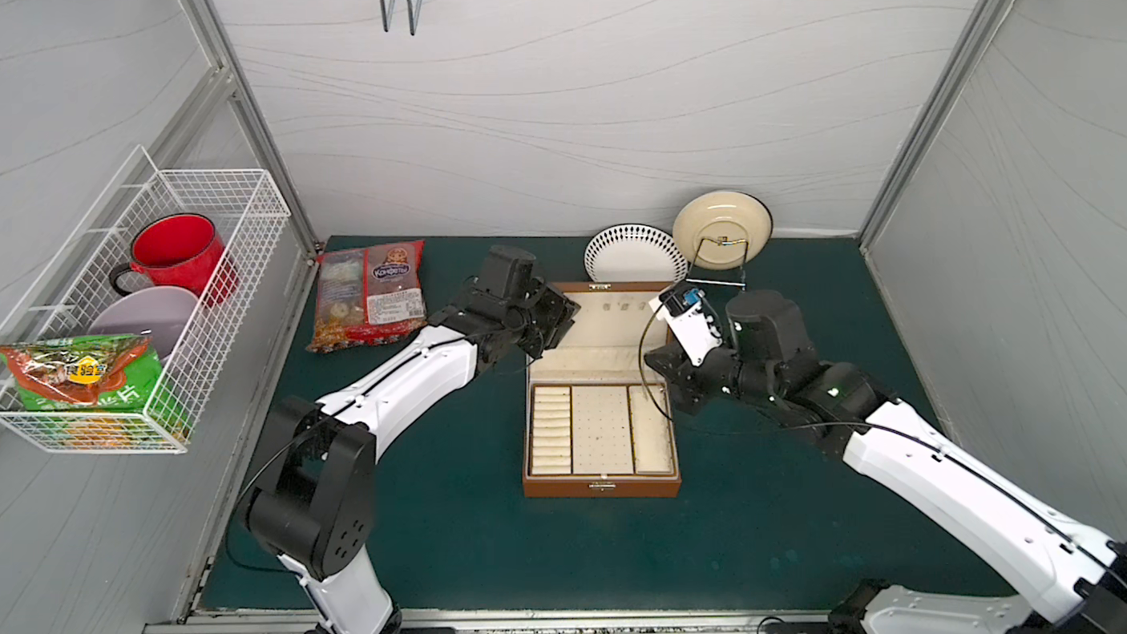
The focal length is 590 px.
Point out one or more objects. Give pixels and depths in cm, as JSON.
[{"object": "wire plate stand", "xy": [688, 277], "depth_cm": 113.3}, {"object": "white patterned bowl", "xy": [618, 253], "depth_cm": 120.3}, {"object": "green snack bag", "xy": [109, 389], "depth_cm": 54.5}, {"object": "white wire basket", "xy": [123, 345], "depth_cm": 55.8}, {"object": "grey plate in basket", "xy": [161, 312], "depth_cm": 66.5}, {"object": "red mug", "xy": [177, 249], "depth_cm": 66.3}]
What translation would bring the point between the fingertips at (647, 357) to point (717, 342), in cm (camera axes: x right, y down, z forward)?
7.4, -2.6, -7.0
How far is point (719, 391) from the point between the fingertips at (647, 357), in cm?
13.0
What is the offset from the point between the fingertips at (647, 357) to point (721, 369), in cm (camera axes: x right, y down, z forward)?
6.7, 0.0, -11.6
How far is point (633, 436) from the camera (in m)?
0.892
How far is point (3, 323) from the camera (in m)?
0.550
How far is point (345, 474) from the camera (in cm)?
46.0
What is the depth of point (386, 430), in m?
0.516
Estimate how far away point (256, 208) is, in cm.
73.6
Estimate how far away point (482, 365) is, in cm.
66.6
